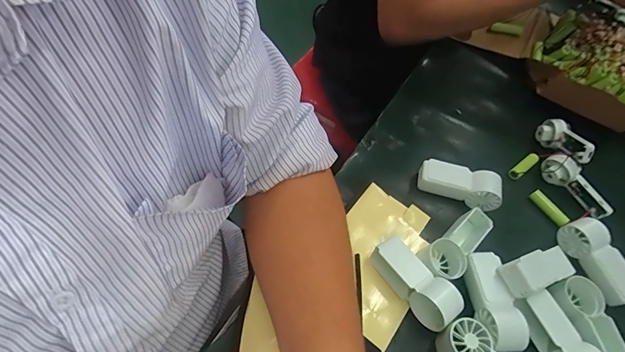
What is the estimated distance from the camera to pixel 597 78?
1.816 ft

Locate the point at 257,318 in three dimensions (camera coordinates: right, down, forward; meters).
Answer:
(-0.049, 0.126, 0.332)

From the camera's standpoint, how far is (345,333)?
23.8 centimetres

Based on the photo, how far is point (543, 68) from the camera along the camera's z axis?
559mm

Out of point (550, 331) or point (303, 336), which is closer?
point (303, 336)

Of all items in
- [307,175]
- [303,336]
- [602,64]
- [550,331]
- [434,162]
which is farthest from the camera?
[602,64]

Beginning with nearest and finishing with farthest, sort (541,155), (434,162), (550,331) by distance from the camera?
1. (550,331)
2. (434,162)
3. (541,155)

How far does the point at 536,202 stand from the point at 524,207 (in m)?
0.015

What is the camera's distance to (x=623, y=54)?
0.586 metres

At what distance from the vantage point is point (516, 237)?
0.463 metres

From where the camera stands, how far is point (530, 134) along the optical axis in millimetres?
522

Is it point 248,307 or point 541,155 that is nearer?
point 248,307

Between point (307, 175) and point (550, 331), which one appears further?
point (550, 331)

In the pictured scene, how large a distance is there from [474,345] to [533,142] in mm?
316

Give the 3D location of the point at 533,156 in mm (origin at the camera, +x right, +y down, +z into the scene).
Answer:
(291, -26, 492)

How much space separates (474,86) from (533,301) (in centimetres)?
34.4

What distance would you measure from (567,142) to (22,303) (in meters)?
0.578

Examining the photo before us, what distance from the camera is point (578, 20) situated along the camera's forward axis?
0.610 metres

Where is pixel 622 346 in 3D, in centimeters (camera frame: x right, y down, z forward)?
(28.8, 15.8, 34.7)

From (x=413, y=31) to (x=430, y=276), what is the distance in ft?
1.093

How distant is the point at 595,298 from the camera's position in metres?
0.378

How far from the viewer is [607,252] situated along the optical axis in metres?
0.414

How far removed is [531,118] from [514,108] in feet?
0.113
